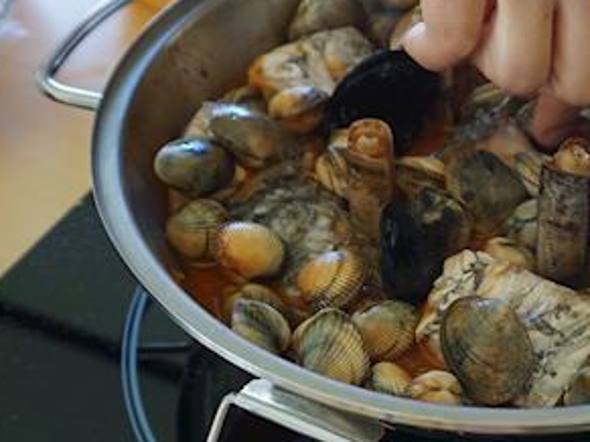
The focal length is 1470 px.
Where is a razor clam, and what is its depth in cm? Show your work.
Pixel: (566, 211)
Opposite edges: (560, 282), (574, 138)
Span in pixels = sqrt((574 - 560)^2 + (282 - 138)^2) = 145 px
Real span ≈ 5.3 cm
Distance = focal length * real span / span in pixels = 1470 * 5.3 / 145 = 53.7 cm
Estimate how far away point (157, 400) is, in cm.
58.7
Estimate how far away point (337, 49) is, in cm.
63.9
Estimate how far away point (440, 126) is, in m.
0.641
